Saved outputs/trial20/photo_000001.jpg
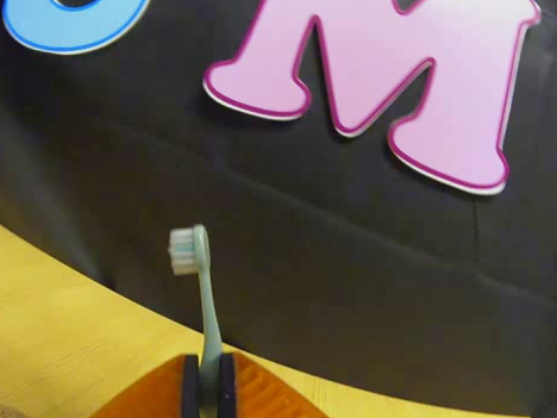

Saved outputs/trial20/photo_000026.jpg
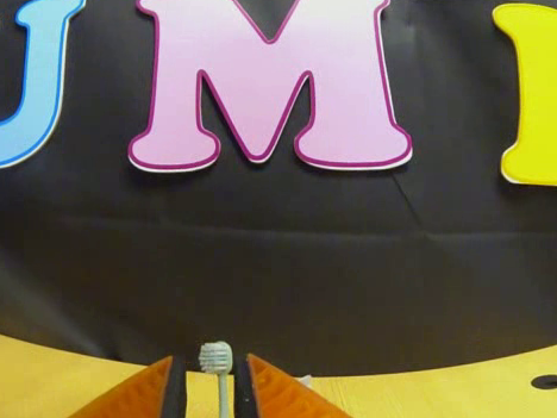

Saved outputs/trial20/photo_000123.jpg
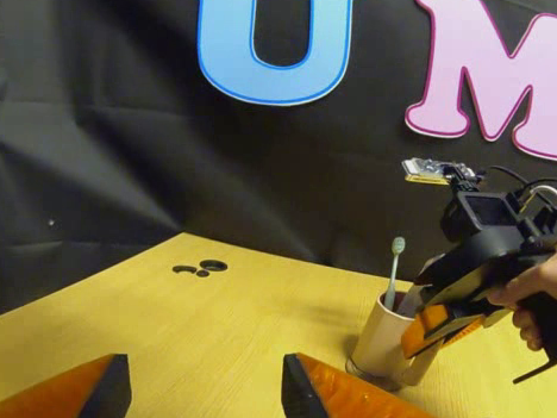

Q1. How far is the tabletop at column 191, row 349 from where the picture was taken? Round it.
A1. The tabletop at column 191, row 349 sits about 46 centimetres away.

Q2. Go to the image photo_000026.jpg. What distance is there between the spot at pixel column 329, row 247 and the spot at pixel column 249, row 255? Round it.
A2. That's roughly 11 centimetres.

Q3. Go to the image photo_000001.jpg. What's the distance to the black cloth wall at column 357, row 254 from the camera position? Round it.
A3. Estimated at 45 centimetres.

